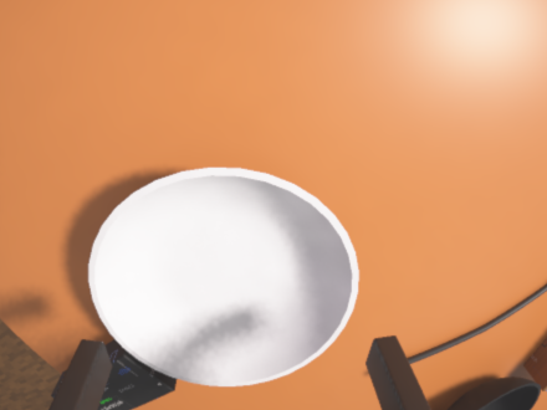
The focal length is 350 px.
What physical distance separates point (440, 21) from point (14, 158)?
0.722ft

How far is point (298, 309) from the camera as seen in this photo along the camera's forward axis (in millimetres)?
174

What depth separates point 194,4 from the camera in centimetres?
12.3

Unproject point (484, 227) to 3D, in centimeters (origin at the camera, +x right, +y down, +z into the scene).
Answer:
(12.6, 1.6, 18.1)

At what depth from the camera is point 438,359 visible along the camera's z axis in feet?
0.727

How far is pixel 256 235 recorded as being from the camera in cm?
16.1

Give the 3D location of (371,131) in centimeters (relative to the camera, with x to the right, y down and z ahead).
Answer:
(4.5, -3.3, 15.2)

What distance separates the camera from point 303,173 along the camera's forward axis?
0.513 ft

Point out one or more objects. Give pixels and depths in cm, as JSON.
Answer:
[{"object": "bowl", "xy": [223, 276], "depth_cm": 16.8}, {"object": "box", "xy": [128, 384], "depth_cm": 16.8}]

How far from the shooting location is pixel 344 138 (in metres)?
0.152

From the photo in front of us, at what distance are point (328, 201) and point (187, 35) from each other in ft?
0.323

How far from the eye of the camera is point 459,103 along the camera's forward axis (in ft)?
0.498

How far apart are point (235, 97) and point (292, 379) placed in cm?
17.7

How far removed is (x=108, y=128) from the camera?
0.455 ft

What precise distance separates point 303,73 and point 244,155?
0.044 metres

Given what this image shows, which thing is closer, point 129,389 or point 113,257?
point 113,257
